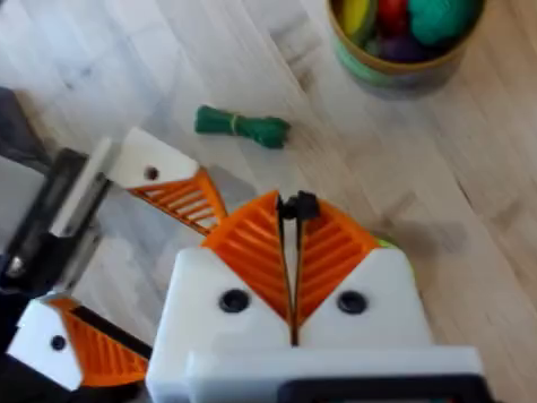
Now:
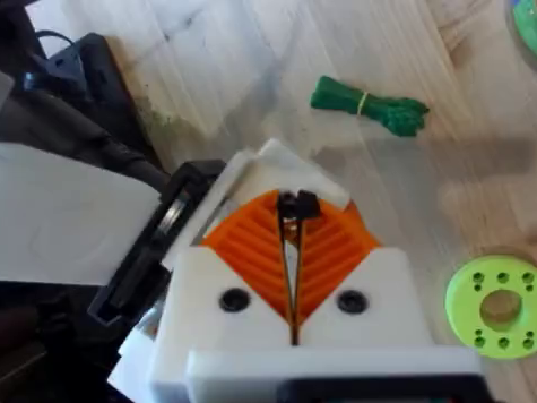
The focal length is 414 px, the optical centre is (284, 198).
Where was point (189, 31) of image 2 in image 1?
[88, 79]
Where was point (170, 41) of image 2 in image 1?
[71, 89]
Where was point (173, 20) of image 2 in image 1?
[73, 71]
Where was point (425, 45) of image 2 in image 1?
[282, 77]
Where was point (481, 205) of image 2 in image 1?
[341, 198]
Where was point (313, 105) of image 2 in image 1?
[197, 131]
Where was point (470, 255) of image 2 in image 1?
hidden
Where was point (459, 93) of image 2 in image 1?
[312, 111]
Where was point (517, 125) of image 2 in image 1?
[359, 132]
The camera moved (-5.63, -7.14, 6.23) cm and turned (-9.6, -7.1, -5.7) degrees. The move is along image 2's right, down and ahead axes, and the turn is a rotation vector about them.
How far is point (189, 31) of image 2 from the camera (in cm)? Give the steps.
Match in image 1: (88, 79)
Lens distortion: small
With the camera's turn undone = (88, 79) rotated by (9.6, 7.1, 5.7) degrees = (153, -10)
Disparity in y = -10 - 31 = -41 px
Pixels from centre = -10 - 198 = -208 px
Depth = (focal length * move down - pixels from centre * move ahead) / disparity = (414 * (-7.14) - (-208) * 6.23) / (-41) = (-2955.96 - (-1295.84)) / (-41) = -1660.12 / (-41) = 40.5 cm
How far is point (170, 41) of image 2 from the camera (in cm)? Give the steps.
Match in image 1: (71, 89)
Lens distortion: small
With the camera's turn undone = (71, 89) rotated by (9.6, 7.1, 5.7) degrees = (136, 0)
Disparity in y = 0 - 41 = -41 px
Pixels from centre = 0 - 198 = -198 px
Depth = (focal length * move down - pixels from centre * move ahead) / disparity = (414 * (-7.14) - (-198) * 6.23) / (-41) = (-2955.96 - (-1233.54)) / (-41) = -1722.42 / (-41) = 42.0 cm
